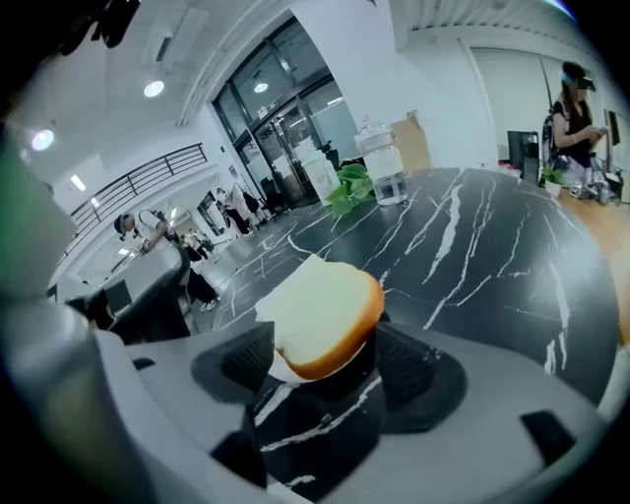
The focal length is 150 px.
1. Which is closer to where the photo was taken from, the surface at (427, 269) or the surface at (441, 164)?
surface at (427, 269)
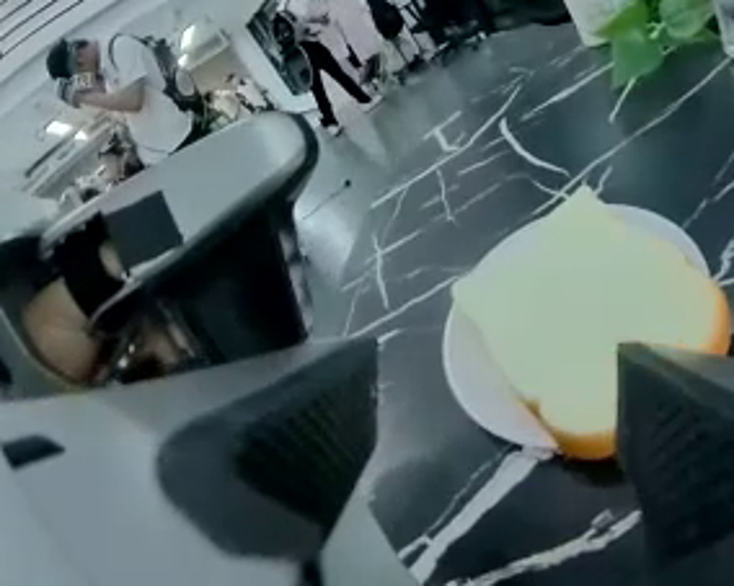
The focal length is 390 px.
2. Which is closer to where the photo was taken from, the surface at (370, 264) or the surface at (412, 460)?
surface at (412, 460)
